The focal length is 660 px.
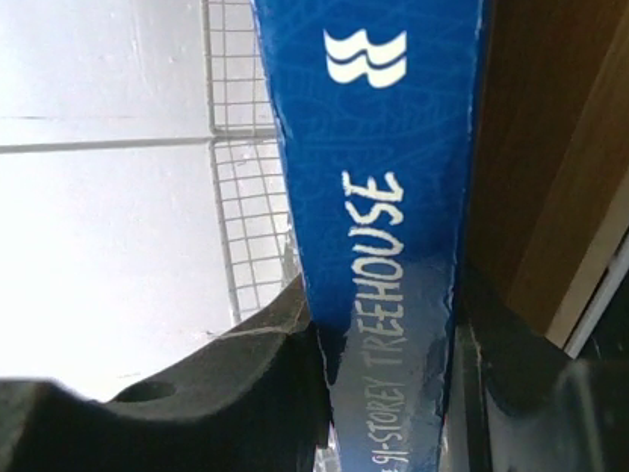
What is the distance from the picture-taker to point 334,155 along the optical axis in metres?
0.08

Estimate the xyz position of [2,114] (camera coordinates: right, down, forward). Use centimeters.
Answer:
(-23.2, -9.3, 53.5)

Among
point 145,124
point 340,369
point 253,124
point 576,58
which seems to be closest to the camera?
point 340,369

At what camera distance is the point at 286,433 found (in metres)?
0.09

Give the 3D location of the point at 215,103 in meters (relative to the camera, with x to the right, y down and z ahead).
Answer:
(-0.047, -0.065, 0.329)

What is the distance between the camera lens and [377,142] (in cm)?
7.5

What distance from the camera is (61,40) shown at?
492 mm

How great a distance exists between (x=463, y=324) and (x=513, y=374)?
22mm

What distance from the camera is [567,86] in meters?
0.14

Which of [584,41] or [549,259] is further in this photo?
[549,259]

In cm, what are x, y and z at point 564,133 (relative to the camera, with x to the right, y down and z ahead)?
(5.9, -2.4, 14.6)

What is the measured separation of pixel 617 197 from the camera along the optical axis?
133 millimetres

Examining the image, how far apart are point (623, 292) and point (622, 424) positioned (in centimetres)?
13.4

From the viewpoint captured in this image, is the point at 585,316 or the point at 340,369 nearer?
the point at 340,369

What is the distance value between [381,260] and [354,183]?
16 mm

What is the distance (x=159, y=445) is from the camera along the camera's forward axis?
0.157 feet

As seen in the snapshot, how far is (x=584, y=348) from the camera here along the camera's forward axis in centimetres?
17.1

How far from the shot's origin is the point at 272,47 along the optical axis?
0.07m

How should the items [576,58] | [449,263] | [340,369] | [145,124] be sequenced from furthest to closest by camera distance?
[145,124], [576,58], [340,369], [449,263]

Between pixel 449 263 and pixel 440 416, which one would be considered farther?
pixel 440 416

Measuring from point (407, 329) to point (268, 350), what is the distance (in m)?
0.02

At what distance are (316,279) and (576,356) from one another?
10.9 cm
